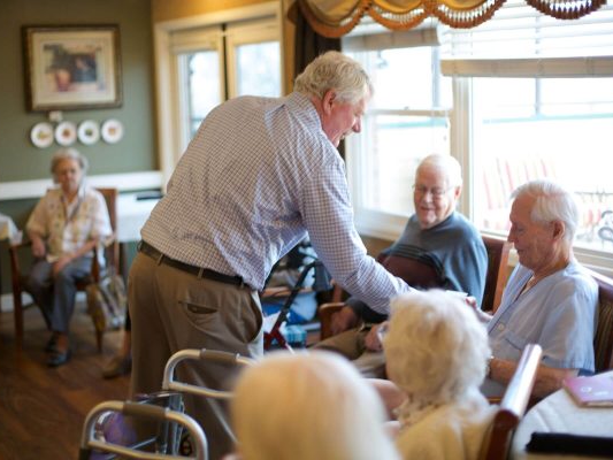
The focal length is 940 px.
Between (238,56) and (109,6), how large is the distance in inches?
49.5

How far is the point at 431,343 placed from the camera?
6.07 ft

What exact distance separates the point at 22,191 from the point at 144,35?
154cm

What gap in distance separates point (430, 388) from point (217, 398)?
0.97 meters

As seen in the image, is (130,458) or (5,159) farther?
(5,159)

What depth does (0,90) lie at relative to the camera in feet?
21.8

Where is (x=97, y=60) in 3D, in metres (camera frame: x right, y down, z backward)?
(-1.57, -1.27, -6.97)

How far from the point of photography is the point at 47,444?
4090mm

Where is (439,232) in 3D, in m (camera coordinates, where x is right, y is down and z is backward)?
(0.52, 0.01, -3.69)

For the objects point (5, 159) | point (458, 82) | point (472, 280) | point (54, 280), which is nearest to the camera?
point (472, 280)

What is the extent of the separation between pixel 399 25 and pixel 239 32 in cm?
214

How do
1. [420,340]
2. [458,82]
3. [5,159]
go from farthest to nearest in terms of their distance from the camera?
[5,159] → [458,82] → [420,340]

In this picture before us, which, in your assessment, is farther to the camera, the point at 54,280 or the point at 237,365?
the point at 54,280

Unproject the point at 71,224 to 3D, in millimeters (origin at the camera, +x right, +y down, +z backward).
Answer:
(-1418, -31, -5633)

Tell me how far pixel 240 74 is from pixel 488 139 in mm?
2579

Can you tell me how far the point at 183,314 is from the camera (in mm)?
2757

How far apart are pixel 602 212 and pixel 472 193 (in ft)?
2.48

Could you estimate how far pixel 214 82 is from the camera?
689cm

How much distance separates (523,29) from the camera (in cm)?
386

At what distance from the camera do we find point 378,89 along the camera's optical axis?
5147 mm

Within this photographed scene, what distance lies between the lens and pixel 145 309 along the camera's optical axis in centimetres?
288

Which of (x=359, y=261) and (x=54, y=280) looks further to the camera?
(x=54, y=280)

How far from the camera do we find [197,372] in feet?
9.30
